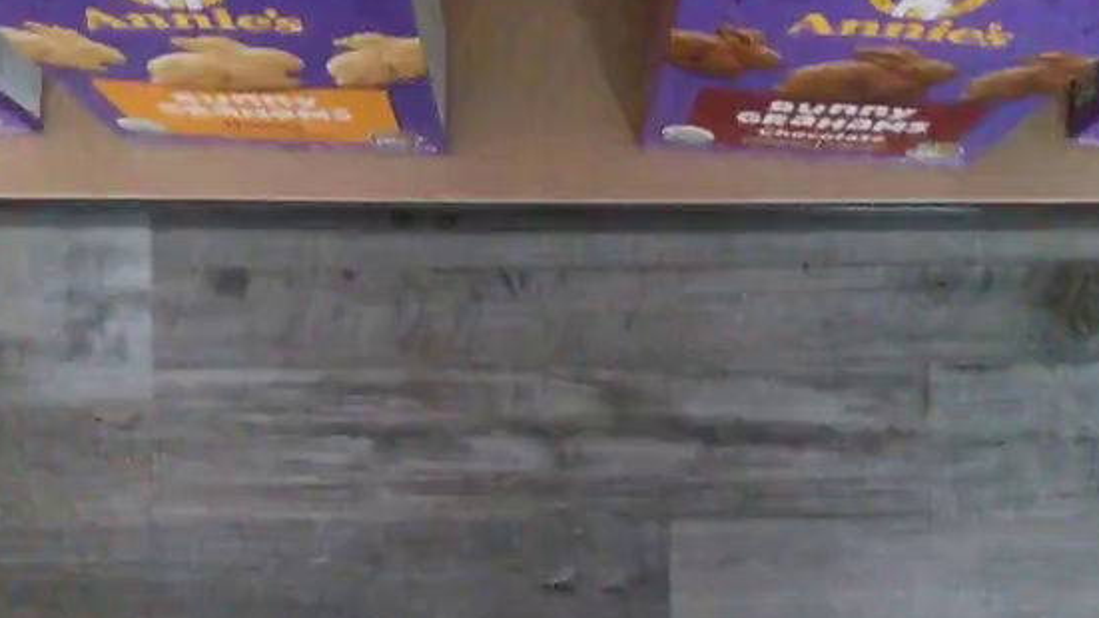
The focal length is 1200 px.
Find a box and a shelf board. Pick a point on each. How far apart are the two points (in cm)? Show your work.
Box: at (914, 68), depth ≈ 39.9 cm
Shelf board: at (547, 44), depth ≈ 51.3 cm
Gap in the image plane ≈ 13.0 cm
Depth gap = 51.3 - 39.9 = 11.4 cm
Straight-line distance = sqrt(gap in the image plane^2 + depth gap^2) = sqrt(13.0^2 + 11.4^2) = 17.3 cm
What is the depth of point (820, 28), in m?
0.373
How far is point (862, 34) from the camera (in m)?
0.374
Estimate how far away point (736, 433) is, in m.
0.579
